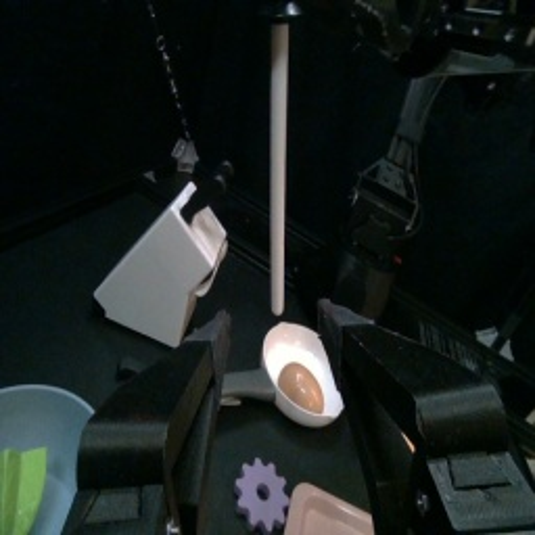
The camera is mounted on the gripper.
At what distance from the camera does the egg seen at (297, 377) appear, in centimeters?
I'd estimate 41.1 centimeters.
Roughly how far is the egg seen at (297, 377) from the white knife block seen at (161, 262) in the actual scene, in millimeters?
196 millimeters or so.
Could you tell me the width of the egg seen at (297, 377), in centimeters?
I'd say 3.7 centimeters.
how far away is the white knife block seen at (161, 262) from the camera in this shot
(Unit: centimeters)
38.2 centimeters from the camera.
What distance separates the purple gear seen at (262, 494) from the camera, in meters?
0.330 meters from the camera.
